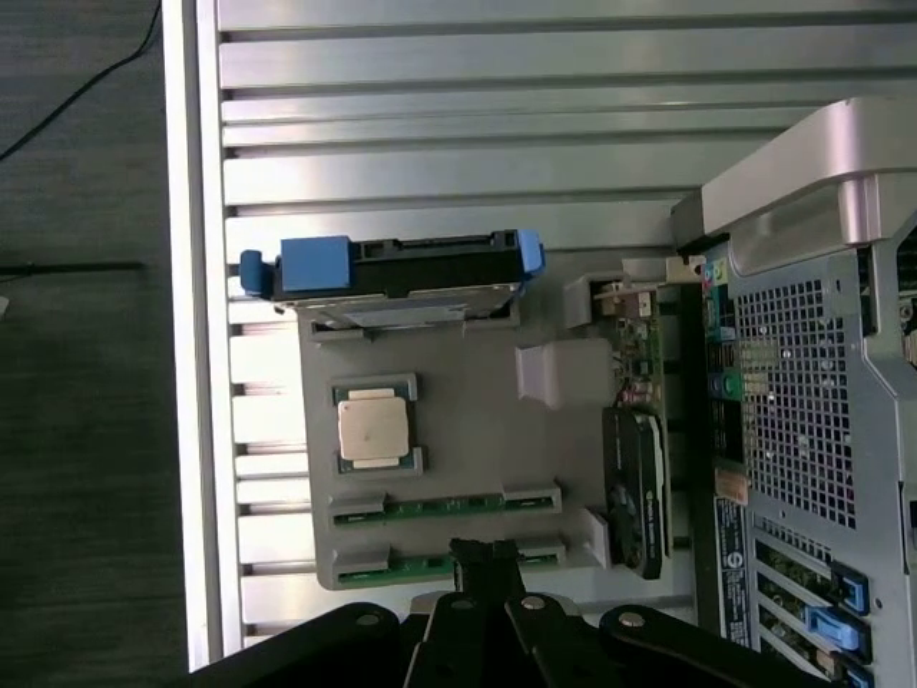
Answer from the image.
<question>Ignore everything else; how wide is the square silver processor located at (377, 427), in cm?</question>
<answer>4.4 centimetres.</answer>
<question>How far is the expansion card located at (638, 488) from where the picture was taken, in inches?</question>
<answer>11.9 inches.</answer>
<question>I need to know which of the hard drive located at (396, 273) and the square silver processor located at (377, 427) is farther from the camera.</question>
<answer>The square silver processor.</answer>
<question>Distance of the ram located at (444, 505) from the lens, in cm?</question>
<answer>35.6 centimetres.</answer>
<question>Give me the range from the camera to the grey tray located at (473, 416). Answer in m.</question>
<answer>0.369 metres.</answer>
